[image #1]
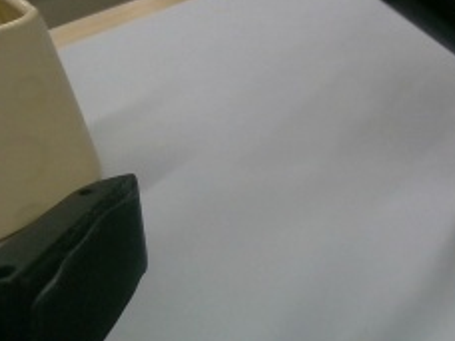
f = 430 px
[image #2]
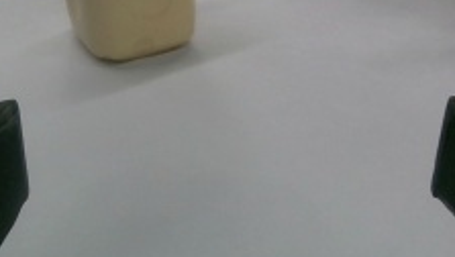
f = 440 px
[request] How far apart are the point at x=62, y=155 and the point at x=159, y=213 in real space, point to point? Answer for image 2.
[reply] 66 mm.
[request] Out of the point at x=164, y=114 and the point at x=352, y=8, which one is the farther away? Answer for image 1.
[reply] The point at x=352, y=8.
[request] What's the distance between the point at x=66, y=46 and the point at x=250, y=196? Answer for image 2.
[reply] 190 mm.
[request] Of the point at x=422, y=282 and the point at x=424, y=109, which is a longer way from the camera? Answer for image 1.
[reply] The point at x=424, y=109.
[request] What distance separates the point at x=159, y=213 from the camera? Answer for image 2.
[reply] 211 mm.
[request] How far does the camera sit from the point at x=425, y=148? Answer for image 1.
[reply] 275 mm.
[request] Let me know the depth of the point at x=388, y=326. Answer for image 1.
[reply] 190 mm.
